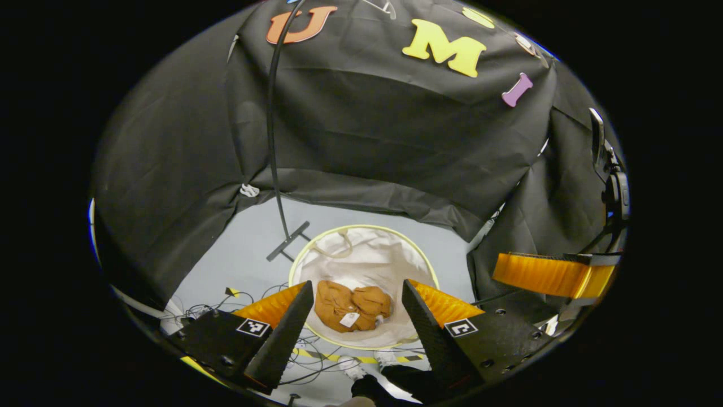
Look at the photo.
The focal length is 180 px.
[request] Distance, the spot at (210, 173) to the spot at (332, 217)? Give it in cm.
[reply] approx. 71.1 cm
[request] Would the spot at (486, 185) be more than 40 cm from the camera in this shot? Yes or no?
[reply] yes
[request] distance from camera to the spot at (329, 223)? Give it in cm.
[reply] approx. 93.1 cm
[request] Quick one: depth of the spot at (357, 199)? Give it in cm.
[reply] approx. 93.5 cm
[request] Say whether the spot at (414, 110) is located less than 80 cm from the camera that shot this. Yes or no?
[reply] yes
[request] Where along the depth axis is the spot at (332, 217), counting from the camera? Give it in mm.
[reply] approx. 951 mm
